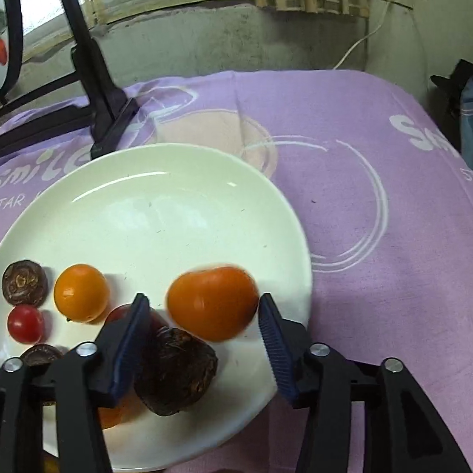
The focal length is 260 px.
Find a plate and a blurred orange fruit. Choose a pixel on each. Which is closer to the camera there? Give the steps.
Plate: pixel (161, 207), depth ≈ 21.8 cm
Blurred orange fruit: pixel (213, 301), depth ≈ 12.0 cm
Compare the depths: 12.0 < 21.8
Closer to the camera: blurred orange fruit
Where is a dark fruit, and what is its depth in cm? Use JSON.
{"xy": [176, 370], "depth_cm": 10.4}
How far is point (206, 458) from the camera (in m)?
0.106
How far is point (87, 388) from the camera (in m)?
0.060
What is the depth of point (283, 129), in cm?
25.1
